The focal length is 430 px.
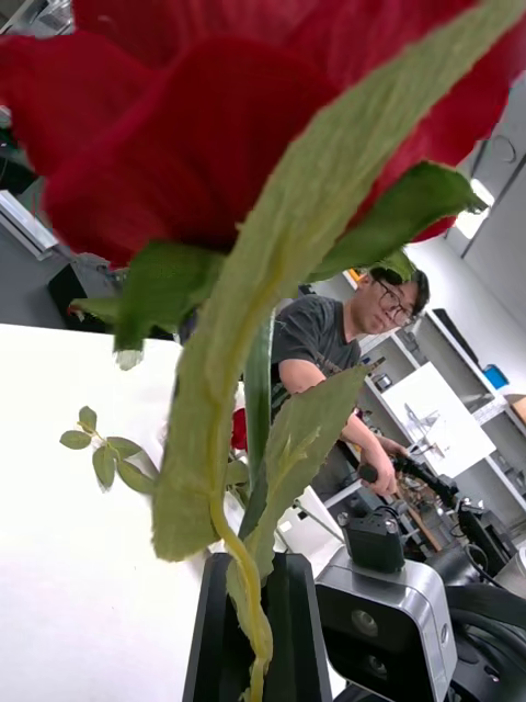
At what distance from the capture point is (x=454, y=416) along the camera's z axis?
2.87 m

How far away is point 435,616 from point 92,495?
0.46 metres

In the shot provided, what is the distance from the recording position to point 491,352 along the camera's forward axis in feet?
16.30

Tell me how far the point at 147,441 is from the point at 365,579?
54.8 centimetres

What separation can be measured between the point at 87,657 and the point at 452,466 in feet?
9.45

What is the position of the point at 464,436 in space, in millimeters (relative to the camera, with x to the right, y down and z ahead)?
(1352, 564, 2841)

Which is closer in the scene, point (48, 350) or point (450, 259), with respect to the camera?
point (48, 350)

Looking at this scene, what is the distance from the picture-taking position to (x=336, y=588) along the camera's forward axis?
15.1 cm

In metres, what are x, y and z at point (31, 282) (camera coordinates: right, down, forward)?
(-1.143, -0.344, 2.129)

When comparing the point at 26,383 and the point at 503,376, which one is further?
the point at 503,376

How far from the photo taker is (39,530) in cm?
42.4

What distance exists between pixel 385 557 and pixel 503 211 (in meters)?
4.53

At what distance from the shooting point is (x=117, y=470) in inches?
22.71

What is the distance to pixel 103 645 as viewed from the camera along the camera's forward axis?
1.315 ft

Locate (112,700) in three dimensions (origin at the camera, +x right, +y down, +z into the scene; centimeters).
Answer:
(-13.1, 30.9, 37.6)

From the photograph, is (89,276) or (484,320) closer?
(89,276)

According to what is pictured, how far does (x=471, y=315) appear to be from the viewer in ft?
16.63

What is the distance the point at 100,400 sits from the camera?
647 millimetres

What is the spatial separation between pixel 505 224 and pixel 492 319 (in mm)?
1368

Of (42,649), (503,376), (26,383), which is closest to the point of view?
(42,649)

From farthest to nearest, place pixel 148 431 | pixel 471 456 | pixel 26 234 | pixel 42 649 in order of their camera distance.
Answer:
1. pixel 471 456
2. pixel 26 234
3. pixel 148 431
4. pixel 42 649

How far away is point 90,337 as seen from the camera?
29.24 inches

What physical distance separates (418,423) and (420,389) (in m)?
0.23
